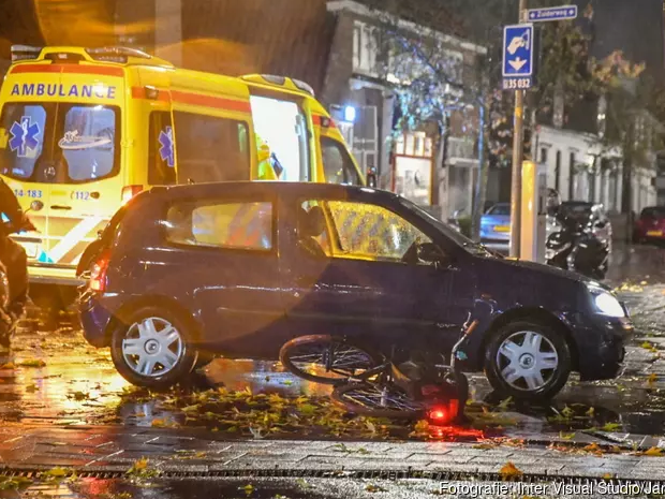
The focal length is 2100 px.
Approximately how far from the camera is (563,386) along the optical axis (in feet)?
54.8

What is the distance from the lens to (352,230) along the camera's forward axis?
17517 millimetres

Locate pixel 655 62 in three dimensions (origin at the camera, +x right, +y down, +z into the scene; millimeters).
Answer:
(12189, -7035, 79025)

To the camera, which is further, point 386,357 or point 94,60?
point 94,60

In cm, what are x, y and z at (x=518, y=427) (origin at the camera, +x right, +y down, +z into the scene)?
(126, 121, 1422)

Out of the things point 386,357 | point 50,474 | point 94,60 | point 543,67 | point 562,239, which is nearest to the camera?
point 50,474

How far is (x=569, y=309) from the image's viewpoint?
16012 millimetres

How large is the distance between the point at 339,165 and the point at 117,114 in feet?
25.7

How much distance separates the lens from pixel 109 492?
10.8 m

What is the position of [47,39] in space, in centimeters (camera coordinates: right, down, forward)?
(-516, -381, 3810)

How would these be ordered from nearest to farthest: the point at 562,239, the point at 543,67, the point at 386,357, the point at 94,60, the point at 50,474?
1. the point at 50,474
2. the point at 386,357
3. the point at 94,60
4. the point at 562,239
5. the point at 543,67

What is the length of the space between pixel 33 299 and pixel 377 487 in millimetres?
16139

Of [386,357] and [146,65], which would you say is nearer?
[386,357]

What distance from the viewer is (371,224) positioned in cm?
1707

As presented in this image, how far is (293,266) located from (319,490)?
5386 mm

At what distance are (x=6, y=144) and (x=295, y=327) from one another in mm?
8584

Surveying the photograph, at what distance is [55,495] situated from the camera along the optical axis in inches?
419

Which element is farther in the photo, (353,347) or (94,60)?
(94,60)

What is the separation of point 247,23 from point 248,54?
27.1 inches

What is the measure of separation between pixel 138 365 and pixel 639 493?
21.5 feet

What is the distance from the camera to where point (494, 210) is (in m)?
55.0

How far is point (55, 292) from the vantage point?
26.5 metres

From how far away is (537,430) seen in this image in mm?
13999
